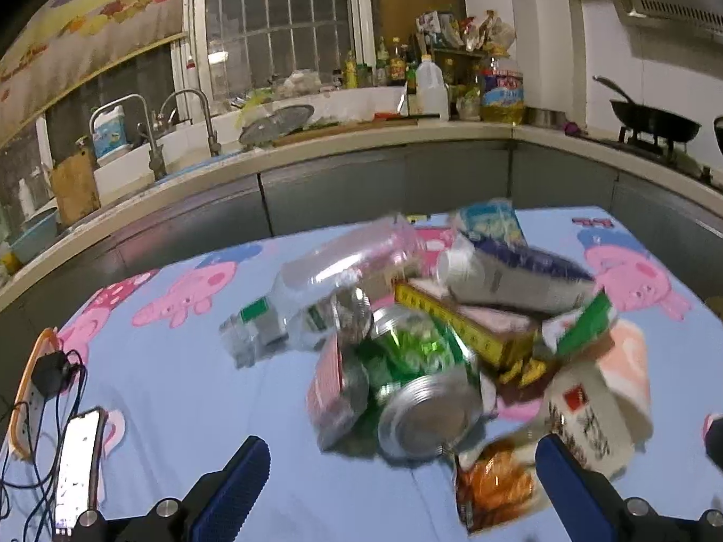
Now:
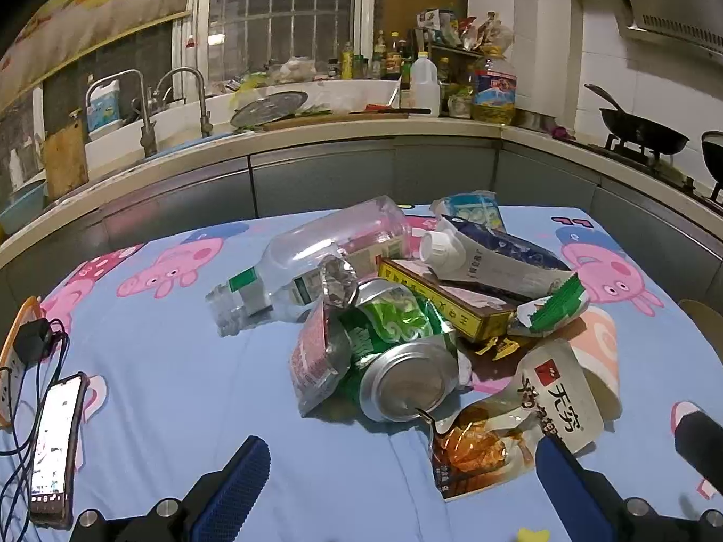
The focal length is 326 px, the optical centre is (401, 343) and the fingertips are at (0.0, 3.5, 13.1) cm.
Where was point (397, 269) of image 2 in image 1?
[414, 291]
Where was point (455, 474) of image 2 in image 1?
[480, 510]
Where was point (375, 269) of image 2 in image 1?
[391, 291]
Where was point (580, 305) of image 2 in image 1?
[609, 323]
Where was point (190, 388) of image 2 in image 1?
[207, 423]
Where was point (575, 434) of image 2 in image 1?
[605, 459]
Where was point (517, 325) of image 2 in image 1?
[542, 346]
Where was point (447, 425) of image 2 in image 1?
[471, 459]
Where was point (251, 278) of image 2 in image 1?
[263, 309]
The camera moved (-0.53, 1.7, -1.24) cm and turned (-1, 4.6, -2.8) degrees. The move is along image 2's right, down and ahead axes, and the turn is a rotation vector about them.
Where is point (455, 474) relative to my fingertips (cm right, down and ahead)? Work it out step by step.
Same point in image 1: (480, 510)
Lens distortion: too large to triangulate
Estimated depth ≈ 18.9 cm
Right of the camera ≈ 3.3 cm
Down from the camera ≈ 8.1 cm
From the fingertips = (right, down, depth) - fingertips = (3.3, 8.1, 18.9) - (0.0, 3.5, 13.1) = (3.3, 4.6, 5.8) cm
Between the fingers? no
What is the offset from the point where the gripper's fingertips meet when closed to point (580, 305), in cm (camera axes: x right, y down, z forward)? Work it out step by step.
Same point in image 1: (609, 323)
Lens distortion: too large to triangulate
Estimated depth ≈ 21.2 cm
Right of the camera ≈ 13.1 cm
Down from the camera ≈ -2.8 cm
From the fingertips = (right, down, depth) - fingertips = (13.1, -2.8, 21.2) - (0.0, 3.5, 13.1) = (13.1, -6.3, 8.1) cm
Between the fingers? no
